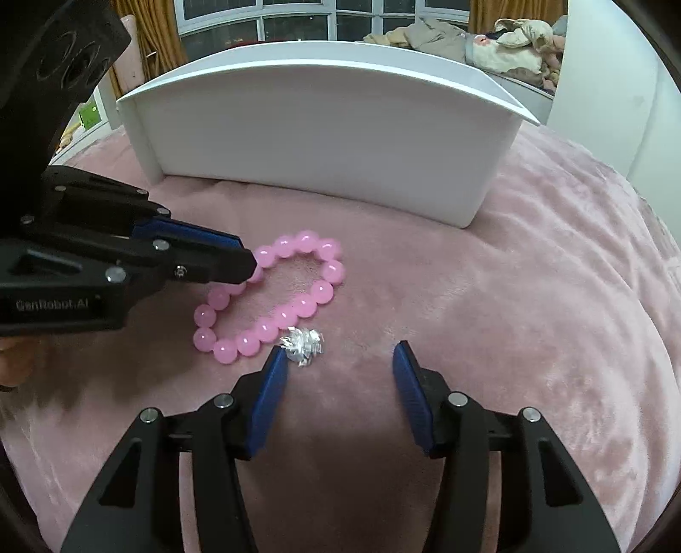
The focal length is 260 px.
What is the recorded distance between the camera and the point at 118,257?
0.063 meters

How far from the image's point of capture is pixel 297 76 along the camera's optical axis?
0.100 meters

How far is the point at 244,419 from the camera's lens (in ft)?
0.227

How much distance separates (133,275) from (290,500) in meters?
0.099

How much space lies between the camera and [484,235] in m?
0.144

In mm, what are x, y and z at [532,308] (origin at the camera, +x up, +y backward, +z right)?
(-13, -109, 100)

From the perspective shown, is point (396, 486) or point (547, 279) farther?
point (547, 279)

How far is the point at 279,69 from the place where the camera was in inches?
3.82

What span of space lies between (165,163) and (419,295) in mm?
235

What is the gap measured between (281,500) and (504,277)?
5.94 inches

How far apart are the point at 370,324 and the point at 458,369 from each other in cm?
4.5

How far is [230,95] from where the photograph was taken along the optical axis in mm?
115

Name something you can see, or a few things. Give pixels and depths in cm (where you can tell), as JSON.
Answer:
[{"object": "small silver sparkly ornament", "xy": [303, 343], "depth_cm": 11.2}, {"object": "white box", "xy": [324, 128], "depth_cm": 12.7}, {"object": "pink blanket", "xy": [532, 298], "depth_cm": 11.3}, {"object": "pink bead bracelet", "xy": [273, 298]}]

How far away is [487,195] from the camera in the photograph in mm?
169

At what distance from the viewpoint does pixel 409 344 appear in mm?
111

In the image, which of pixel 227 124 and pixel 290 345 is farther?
pixel 227 124

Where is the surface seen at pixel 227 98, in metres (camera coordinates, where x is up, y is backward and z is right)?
(0.111, -0.117, -0.068)

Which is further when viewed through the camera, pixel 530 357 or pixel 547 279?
pixel 547 279
